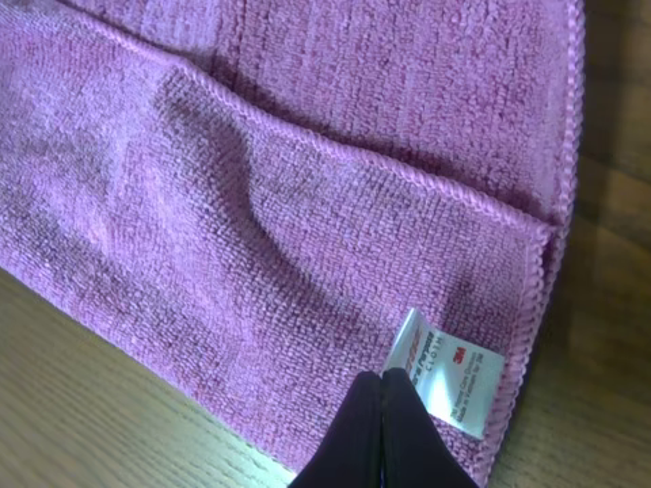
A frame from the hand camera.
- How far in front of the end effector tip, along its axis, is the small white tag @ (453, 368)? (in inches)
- about 0.6 in
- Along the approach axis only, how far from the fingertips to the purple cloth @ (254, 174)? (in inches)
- about 2.3 in
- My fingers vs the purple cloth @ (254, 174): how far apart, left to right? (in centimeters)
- left 3.7 cm
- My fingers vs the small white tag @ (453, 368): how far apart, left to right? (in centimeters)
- right 2.0 cm
